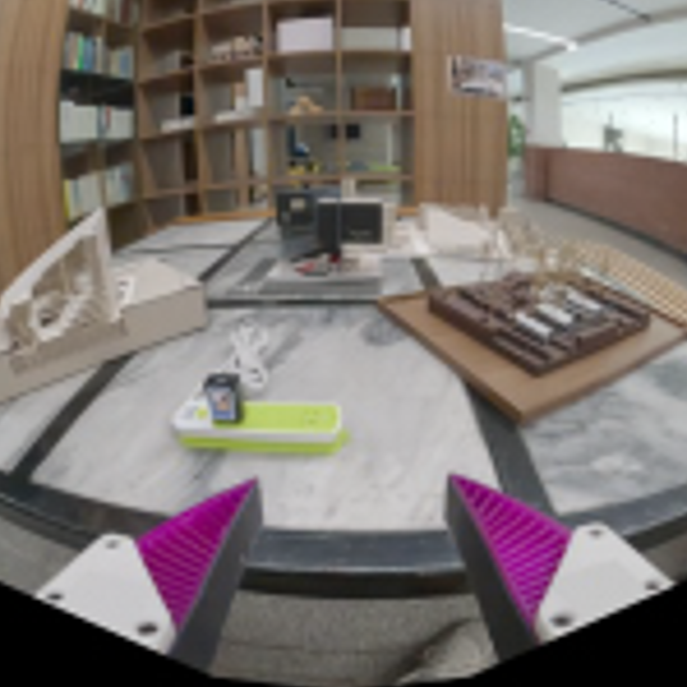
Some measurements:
(1) Compute the depth of the point at (269, 334) in camera coordinates. (Unit: centimeters) Answer in JSON.
Solution: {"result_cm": 72.2}
(2) If I'm looking through this camera, how far away is the dark model? (Unit: centimeters) Answer in JSON.
Solution: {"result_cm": 61.8}
(3) Tell me the distance from the viewpoint to the small dark charger. (Unit: centimeters) Answer in JSON.
Solution: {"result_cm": 42.8}
(4) Is the point at (564, 587) nearer than 20 cm to the camera or not? Answer in JSON.
Solution: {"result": true}
(5) Find a dark bar. Give the pixel, then the depth in centimeters. Answer in JSON.
Solution: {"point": [343, 550], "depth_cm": 32.2}
(6) What depth does the camera see the grey table @ (426, 435) at? (Unit: centimeters) Answer in JSON.
Solution: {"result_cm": 46.1}
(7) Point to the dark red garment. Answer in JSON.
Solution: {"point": null}
